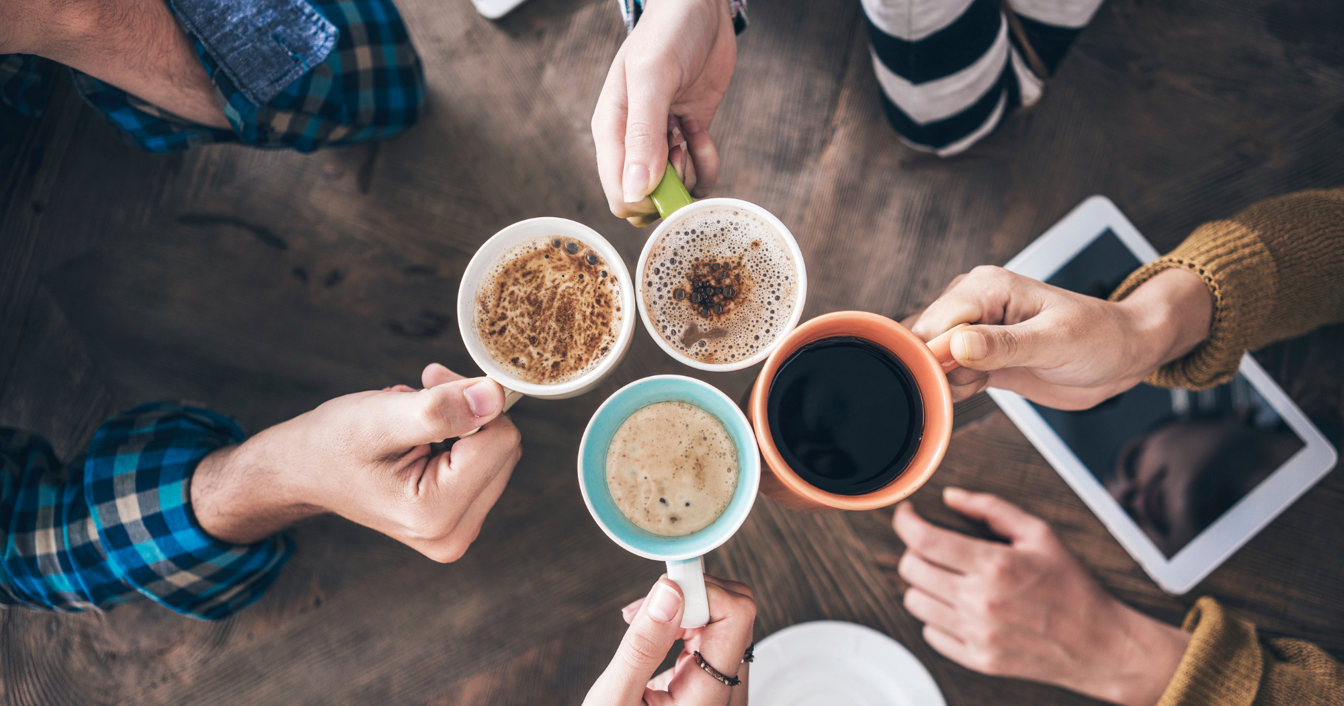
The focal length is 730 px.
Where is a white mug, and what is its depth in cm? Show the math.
Location: (484, 267)
Opposite edges: (532, 394), (548, 216)
Size in pixels = √((548 − 532)² + (394 − 216)²) = 179 px
True size ≈ 8.7 cm
Depth = focal length × true size / size in pixels = 730 × 8.7 / 179 = 35.5 cm
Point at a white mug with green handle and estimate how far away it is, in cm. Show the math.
Location: (688, 208)
Opposite edges: (658, 181), (769, 354)
Size in pixels = √((769 − 658)² + (354 − 181)²) = 206 px
True size ≈ 9.9 cm
Depth = focal length × true size / size in pixels = 730 × 9.9 / 206 = 35.1 cm
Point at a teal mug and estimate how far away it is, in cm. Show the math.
Location: (644, 539)
Opposite edges: (646, 378), (700, 625)
Size in pixels = √((700 − 646)² + (625 − 378)²) = 253 px
True size ≈ 12.1 cm
Depth = focal length × true size / size in pixels = 730 × 12.1 / 253 = 34.9 cm
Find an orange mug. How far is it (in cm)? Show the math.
Location: (922, 375)
Opposite edges: (766, 493), (962, 324)
Size in pixels = √((962 − 766)² + (493 − 324)²) = 259 px
True size ≈ 11.6 cm
Depth = focal length × true size / size in pixels = 730 × 11.6 / 259 = 32.7 cm
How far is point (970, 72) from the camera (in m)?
0.444
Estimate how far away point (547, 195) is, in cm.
50.3
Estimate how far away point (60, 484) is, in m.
0.452
